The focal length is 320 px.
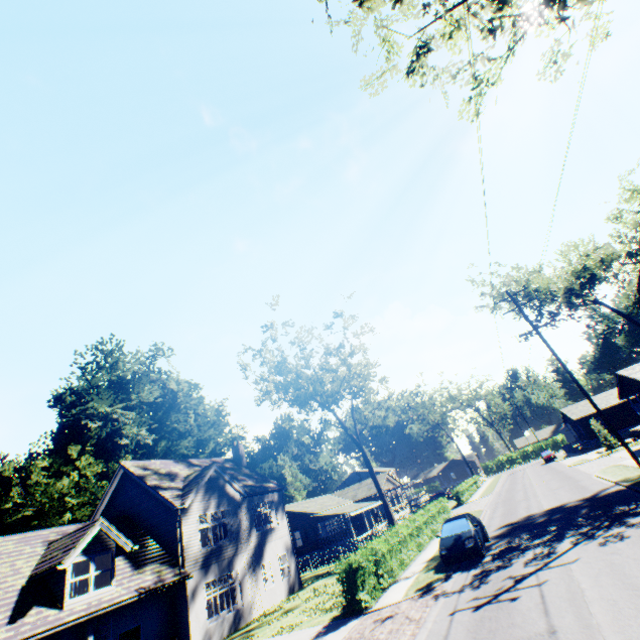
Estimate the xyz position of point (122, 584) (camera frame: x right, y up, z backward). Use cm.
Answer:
(-960, -1286, -1561)

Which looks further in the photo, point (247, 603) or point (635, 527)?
point (247, 603)

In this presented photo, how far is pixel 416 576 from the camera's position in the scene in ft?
50.5

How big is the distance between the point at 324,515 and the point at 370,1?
136ft

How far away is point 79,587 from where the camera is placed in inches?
563

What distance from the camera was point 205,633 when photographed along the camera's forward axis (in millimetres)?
17107

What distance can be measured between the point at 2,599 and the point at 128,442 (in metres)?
36.3

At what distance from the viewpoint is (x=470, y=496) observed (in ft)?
147

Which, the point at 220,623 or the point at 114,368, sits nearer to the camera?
the point at 220,623

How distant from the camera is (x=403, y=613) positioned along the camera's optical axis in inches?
454

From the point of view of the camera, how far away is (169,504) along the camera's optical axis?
19.5 meters

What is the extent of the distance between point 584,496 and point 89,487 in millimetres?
45762

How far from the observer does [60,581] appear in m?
14.0

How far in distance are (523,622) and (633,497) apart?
12.5 metres

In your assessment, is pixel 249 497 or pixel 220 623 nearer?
pixel 220 623

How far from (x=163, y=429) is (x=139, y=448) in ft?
14.1

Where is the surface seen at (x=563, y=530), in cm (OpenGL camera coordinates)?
(1085, -942, -1431)

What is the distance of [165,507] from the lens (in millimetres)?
20131

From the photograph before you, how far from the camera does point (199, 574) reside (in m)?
18.4

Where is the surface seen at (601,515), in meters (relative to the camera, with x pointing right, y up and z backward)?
(12.67, -8.86, -14.50)

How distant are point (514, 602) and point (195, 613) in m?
16.4

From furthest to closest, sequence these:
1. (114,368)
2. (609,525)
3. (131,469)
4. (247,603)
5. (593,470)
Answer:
(114,368), (593,470), (131,469), (247,603), (609,525)

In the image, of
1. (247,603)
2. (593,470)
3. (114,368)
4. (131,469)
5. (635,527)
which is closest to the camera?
(635,527)
